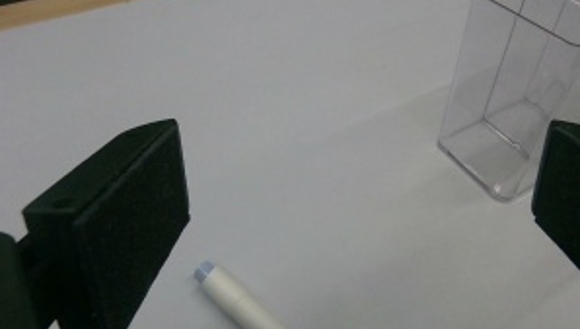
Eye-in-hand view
**Question:** I want the one farther from the camera, the point at (88,6) or the point at (331,127).
**Answer:** the point at (88,6)

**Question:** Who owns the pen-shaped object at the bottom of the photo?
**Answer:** The photo does not show who owns the pen-shaped object.

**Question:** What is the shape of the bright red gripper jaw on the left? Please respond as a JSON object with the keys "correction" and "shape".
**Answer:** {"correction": "The gripper jaw on the left is very dark, nearly black, rather than bright red.", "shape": "blocky, with flat faces and angled edges"}

**Question:** is the camera less than 20 inches away from the box at (569,73)
**Answer:** yes

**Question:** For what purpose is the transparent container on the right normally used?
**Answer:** Holding or storing items

**Question:** For this image, determine the depth of the point at (361,172).
**Answer:** 10.1 inches

